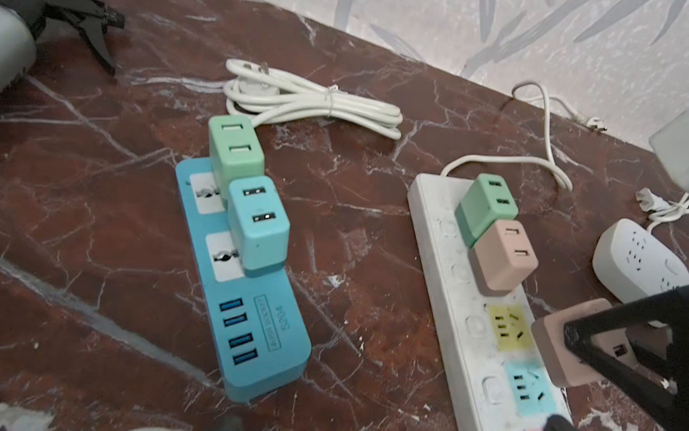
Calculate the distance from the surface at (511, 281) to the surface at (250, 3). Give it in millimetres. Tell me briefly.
The distance from the surface at (511, 281) to the surface at (250, 3) is 448 mm.
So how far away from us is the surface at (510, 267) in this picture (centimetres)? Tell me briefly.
The distance from the camera to the surface at (510, 267) is 23.3 cm.
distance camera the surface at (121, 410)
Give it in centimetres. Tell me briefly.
The depth of the surface at (121, 410) is 20.7 cm.
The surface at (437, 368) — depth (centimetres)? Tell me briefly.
The surface at (437, 368) is at a depth of 25.6 cm.
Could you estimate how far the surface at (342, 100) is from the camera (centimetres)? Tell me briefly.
In camera coordinates, the surface at (342, 100) has a depth of 37.0 cm.
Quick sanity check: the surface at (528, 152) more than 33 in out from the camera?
No.
